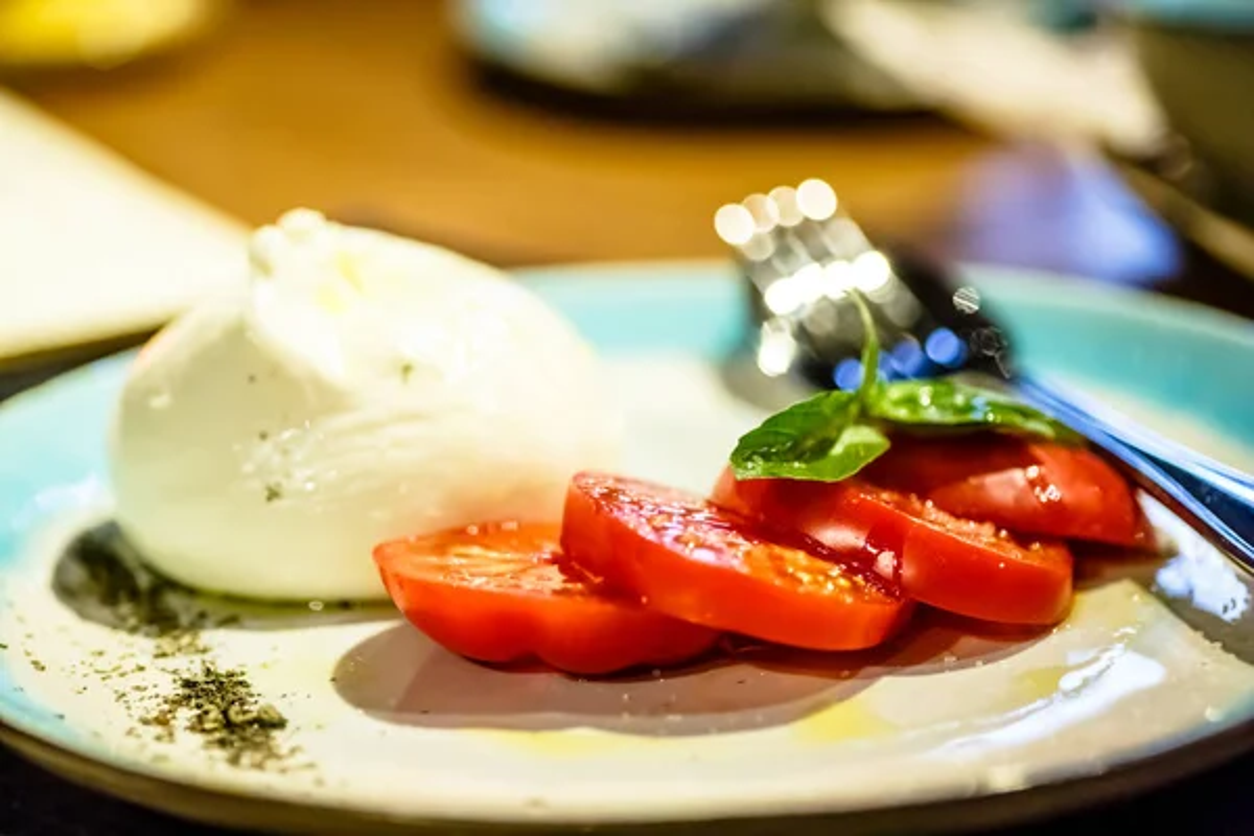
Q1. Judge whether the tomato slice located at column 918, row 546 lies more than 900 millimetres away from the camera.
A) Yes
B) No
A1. B) No

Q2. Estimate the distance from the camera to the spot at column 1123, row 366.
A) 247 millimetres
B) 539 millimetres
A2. B) 539 millimetres

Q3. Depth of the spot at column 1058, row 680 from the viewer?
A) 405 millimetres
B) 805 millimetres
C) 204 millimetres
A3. A) 405 millimetres

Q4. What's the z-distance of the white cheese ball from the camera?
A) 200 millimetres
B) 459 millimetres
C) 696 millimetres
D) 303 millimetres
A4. B) 459 millimetres

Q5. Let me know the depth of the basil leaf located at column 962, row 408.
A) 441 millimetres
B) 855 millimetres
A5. A) 441 millimetres

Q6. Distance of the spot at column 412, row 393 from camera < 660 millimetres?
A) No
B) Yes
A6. B) Yes

